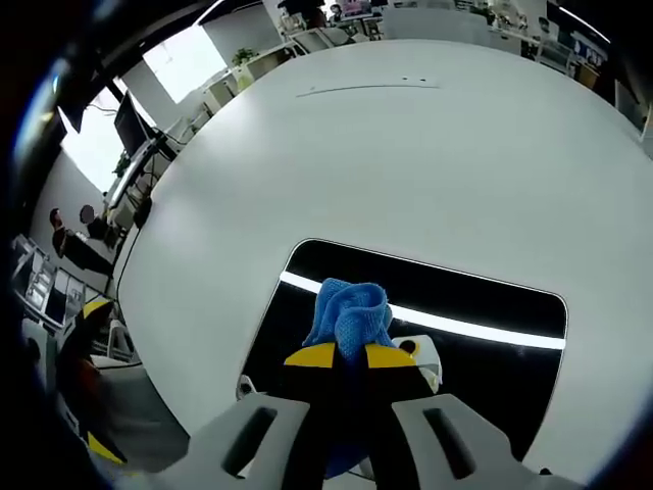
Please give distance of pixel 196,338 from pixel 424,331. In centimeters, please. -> 22
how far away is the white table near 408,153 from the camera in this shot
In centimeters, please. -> 20
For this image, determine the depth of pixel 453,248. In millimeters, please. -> 143
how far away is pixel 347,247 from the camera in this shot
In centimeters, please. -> 16
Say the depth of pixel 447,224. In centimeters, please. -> 15
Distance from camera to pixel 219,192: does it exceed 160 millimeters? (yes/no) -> yes
